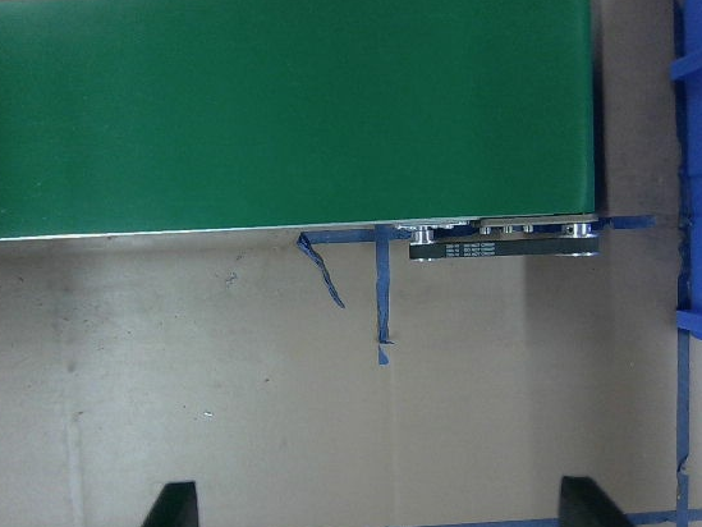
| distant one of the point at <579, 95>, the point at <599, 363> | point at <599, 363> |
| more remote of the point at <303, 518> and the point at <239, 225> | point at <303, 518> |
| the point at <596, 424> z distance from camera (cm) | 48.2 |
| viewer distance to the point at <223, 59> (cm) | 38.5 |
